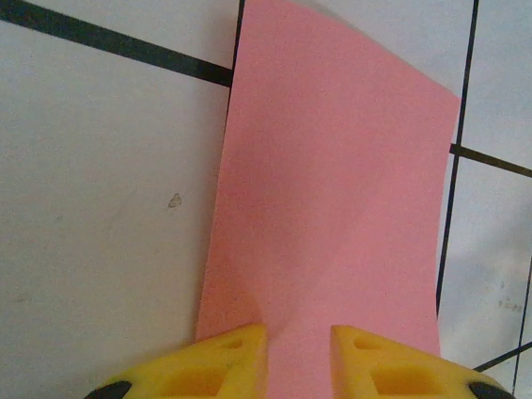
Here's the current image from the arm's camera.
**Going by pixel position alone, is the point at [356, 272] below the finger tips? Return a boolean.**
False.

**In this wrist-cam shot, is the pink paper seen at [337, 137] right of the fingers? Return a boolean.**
True

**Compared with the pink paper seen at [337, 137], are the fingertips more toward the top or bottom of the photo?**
The fingertips are closer to the bottom edge than the pink paper seen at [337, 137].

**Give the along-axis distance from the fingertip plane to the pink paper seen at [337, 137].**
Around 33 millimetres forward.

